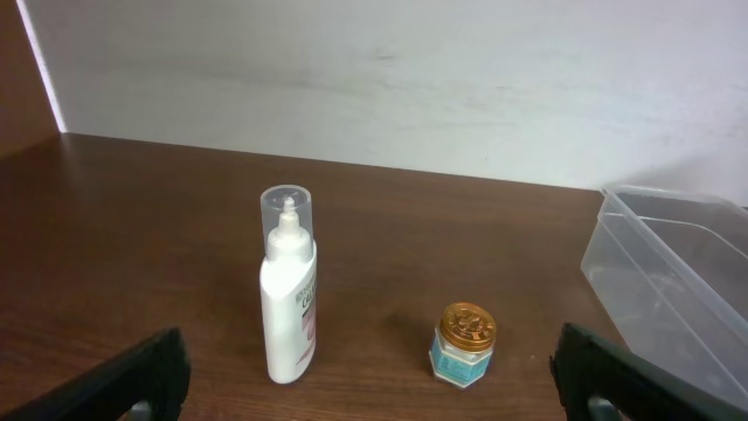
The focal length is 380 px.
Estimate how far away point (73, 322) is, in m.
0.300
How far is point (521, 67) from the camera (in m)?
0.545
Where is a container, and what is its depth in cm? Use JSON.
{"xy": [666, 256], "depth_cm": 29.6}
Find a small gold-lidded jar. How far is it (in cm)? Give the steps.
Position in the image: (461, 351)
Edges: (448, 381), (477, 305)
Span in pixels = sqrt((477 - 448)**2 + (381 - 305)**2) = 81 px
Real span ~ 6.1 cm
Distance = focal length * real span / span in pixels = 380 * 6.1 / 81 = 28.6 cm
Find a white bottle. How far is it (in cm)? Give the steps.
Position in the image: (289, 263)
Edges: (261, 284), (314, 284)
Span in pixels = 314 - 261 = 53 px
Real span ~ 3.4 cm
Distance = focal length * real span / span in pixels = 380 * 3.4 / 53 = 24.4 cm
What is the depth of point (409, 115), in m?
0.593
